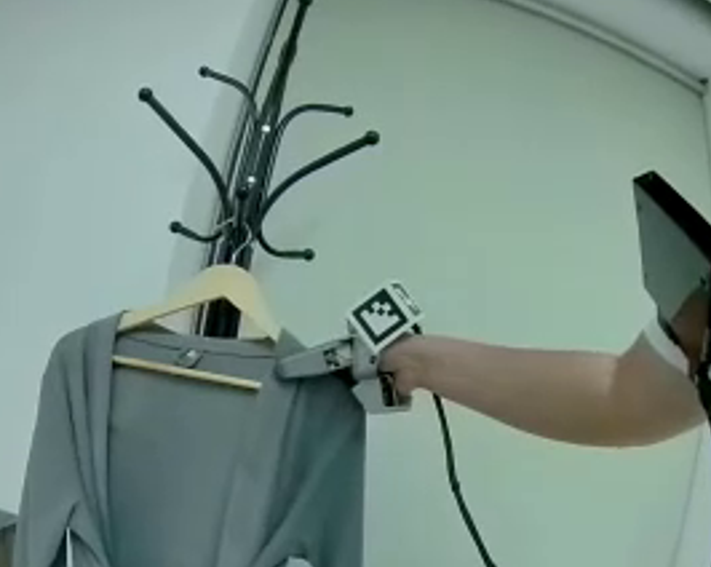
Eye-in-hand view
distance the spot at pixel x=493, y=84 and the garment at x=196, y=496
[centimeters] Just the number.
116.3
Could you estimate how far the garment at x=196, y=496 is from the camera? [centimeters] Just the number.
44.2
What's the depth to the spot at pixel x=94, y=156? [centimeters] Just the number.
92.6
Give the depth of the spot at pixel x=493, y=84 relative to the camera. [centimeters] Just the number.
106.7
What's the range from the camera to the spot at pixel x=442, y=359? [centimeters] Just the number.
45.5
